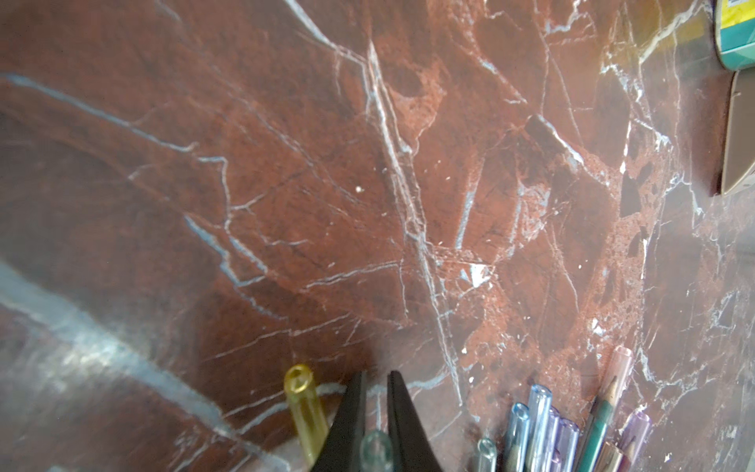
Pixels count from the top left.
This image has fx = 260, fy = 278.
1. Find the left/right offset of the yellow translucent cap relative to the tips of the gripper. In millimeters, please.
22 millimeters to the left
